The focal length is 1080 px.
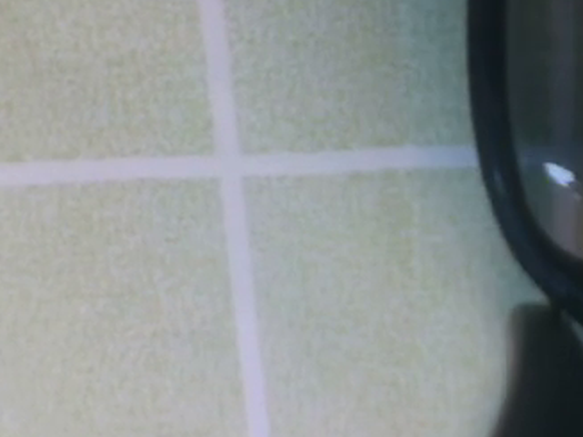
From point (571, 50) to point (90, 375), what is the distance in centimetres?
7.7

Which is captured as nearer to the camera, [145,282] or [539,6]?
[539,6]

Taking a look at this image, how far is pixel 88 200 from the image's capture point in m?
0.14

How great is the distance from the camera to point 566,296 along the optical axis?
0.13 m

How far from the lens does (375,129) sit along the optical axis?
0.440 ft

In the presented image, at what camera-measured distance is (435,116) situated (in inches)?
5.19

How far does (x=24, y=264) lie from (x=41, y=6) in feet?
0.11

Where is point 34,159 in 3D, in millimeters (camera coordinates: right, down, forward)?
(-33, -8, 142)

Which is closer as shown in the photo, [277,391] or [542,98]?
[542,98]

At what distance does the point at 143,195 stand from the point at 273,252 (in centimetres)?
1.8

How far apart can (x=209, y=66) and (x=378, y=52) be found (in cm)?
2.1

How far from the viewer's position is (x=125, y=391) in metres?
0.15

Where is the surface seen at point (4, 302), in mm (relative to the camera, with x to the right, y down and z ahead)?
(-38, 11, 149)

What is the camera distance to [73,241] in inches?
5.70

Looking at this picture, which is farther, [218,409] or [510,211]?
[218,409]

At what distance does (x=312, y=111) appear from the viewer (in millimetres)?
134

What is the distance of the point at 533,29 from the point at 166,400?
0.230 feet

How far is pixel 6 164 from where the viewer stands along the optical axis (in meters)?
0.14

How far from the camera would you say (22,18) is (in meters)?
0.14

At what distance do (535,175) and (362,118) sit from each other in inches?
0.89

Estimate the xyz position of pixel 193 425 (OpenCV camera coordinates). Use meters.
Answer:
(-0.013, 0.028, 0.151)
